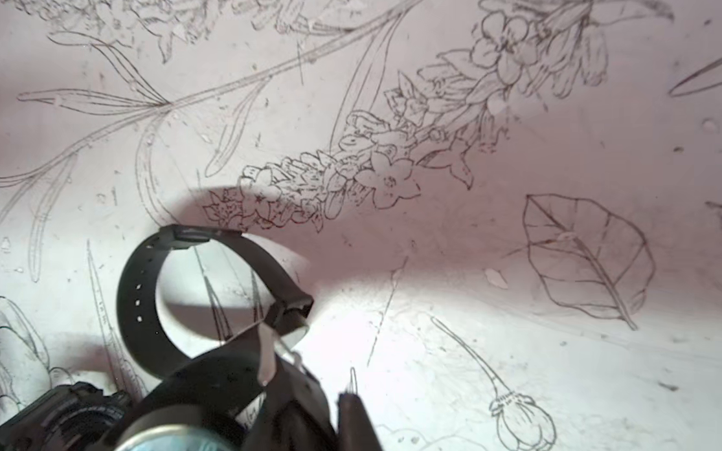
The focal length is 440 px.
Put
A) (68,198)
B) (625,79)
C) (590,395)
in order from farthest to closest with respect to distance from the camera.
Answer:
(68,198) → (590,395) → (625,79)

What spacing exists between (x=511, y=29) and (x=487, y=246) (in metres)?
0.07

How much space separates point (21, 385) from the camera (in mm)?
213

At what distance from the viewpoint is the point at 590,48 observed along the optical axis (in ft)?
0.47

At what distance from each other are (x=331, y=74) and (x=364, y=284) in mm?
75

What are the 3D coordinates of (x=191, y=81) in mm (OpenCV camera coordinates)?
(-70, -55, 168)

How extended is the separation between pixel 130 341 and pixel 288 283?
0.07 meters

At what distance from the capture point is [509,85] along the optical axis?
0.15m

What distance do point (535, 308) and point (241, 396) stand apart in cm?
10.4

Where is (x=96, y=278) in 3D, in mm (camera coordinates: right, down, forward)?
(-123, 23, 193)

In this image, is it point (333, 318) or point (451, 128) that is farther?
point (333, 318)

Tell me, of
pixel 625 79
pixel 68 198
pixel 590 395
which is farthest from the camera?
pixel 68 198

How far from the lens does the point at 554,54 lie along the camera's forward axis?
0.14 m

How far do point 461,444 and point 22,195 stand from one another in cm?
21.8

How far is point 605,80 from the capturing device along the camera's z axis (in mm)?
144

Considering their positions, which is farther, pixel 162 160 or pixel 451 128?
pixel 162 160

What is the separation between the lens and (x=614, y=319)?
6.21 inches

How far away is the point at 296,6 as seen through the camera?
15.5cm

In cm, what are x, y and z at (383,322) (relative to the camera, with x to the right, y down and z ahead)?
(0.7, 3.3, 17.2)

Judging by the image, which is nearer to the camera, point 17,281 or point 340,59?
point 340,59

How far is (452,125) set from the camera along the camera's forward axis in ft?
0.51

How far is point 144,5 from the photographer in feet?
0.54
